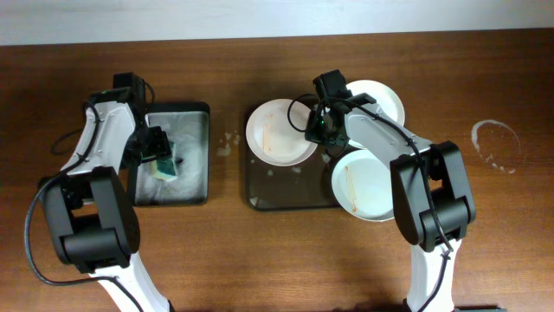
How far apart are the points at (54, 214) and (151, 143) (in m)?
0.344
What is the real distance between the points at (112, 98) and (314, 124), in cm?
42.4
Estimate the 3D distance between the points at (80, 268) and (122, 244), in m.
0.072
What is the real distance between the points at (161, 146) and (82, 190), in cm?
31.9
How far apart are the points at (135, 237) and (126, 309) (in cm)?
14.6
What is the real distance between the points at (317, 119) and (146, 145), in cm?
36.8
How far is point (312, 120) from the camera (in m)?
0.881
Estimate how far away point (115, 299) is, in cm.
58.8
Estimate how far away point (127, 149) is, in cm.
79.5
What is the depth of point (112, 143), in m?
0.569
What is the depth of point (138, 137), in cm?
75.0
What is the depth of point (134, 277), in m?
0.572
